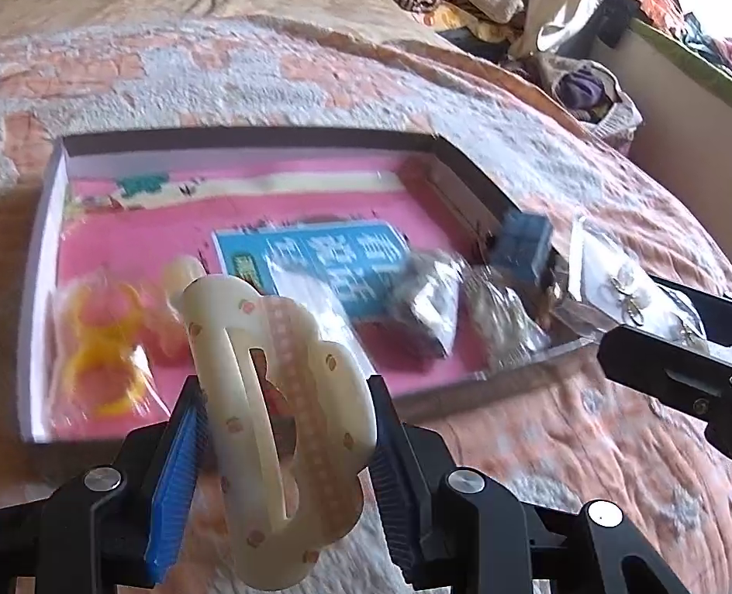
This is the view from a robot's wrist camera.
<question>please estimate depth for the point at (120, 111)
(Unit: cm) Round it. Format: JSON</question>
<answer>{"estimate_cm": 36}</answer>
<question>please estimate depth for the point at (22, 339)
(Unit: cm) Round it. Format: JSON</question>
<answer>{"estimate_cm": 15}</answer>
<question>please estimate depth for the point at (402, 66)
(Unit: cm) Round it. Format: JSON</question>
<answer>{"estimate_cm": 66}</answer>
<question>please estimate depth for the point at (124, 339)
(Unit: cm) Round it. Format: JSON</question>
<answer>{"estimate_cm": 19}</answer>
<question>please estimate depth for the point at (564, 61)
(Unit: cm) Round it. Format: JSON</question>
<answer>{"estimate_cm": 148}</answer>
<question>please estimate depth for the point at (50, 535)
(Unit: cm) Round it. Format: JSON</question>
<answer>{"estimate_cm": 5}</answer>
